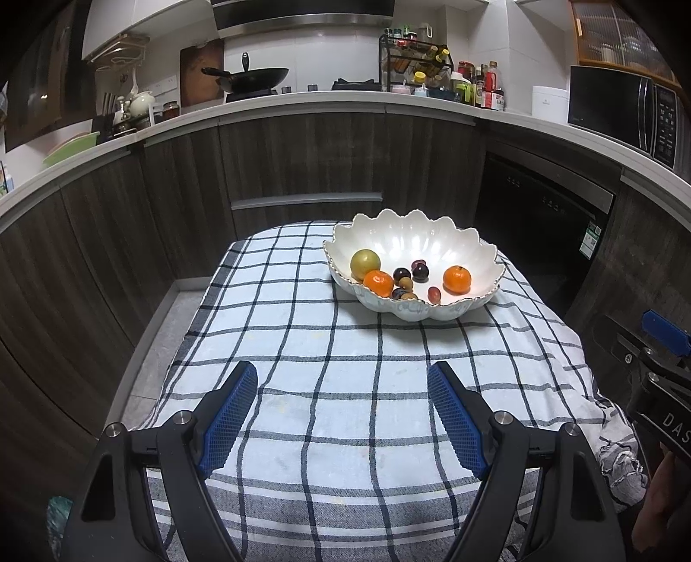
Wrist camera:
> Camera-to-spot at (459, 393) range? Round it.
9 centimetres
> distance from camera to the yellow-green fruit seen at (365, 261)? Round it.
39 centimetres
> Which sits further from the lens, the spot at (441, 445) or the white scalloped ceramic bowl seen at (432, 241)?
the white scalloped ceramic bowl seen at (432, 241)
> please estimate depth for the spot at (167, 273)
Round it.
104 centimetres
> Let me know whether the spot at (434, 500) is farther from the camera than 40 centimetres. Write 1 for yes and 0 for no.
0
